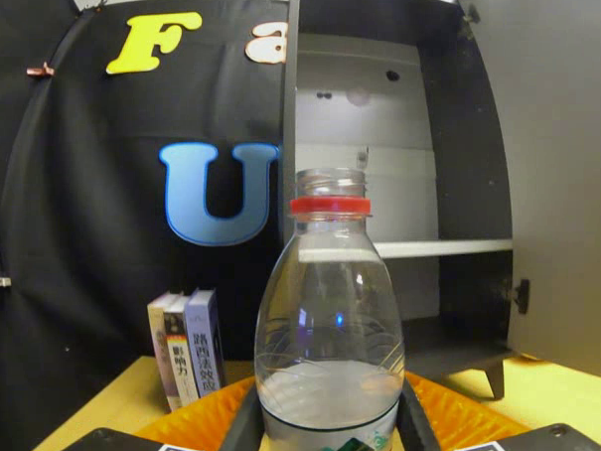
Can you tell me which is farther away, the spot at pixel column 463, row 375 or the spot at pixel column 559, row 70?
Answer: the spot at pixel column 463, row 375
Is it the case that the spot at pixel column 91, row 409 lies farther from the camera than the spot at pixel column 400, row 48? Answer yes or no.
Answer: no
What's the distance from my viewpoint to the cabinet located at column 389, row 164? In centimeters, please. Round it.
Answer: 69 centimetres
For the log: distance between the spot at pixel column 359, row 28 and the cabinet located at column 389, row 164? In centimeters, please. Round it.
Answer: 41 centimetres
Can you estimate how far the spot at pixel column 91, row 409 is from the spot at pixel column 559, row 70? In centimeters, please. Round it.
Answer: 99 centimetres
